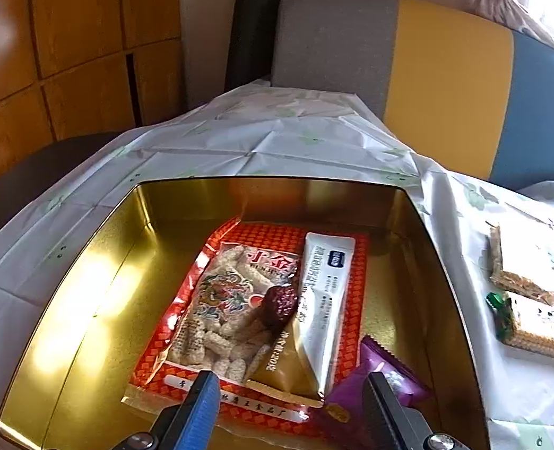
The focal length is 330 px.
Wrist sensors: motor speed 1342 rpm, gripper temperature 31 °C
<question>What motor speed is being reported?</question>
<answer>1342 rpm</answer>
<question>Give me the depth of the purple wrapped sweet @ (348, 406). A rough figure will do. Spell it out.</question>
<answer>fifteen centimetres</answer>
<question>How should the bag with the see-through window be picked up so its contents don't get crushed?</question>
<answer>Gently, by its sealed edge</answer>
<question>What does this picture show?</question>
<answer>A robot gripper is poised over a gold tray of packaged snacks on a table with a pale plastic cover.</answer>
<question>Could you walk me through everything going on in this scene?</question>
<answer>A shiny gold tray holds a red snack bag with a clear window, a white and gold sachet, a dark red wrinkled item and a purple wrapped item. The tray rests on a creased, pale plastic cover, with two clear-wrapped snacks to its right. Gripper fingers reach in from the bottom, and a padded seat back and brown wooden panels are in the background.</answer>
